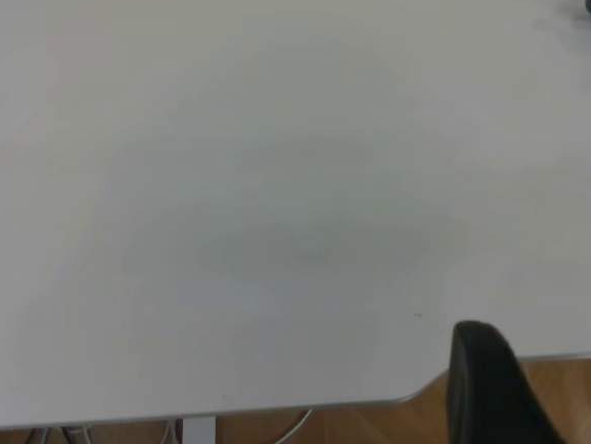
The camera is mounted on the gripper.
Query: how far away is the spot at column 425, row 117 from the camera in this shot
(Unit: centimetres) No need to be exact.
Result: 53 centimetres from the camera.
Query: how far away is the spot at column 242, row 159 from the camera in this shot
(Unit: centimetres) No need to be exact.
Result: 52 centimetres from the camera.
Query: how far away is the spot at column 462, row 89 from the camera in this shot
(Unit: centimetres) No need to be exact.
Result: 55 centimetres from the camera.
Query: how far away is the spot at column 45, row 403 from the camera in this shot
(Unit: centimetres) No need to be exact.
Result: 43 centimetres from the camera.
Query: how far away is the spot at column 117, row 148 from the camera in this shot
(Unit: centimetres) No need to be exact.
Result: 52 centimetres from the camera.
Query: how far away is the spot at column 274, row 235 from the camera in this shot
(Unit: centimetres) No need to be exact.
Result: 48 centimetres from the camera.
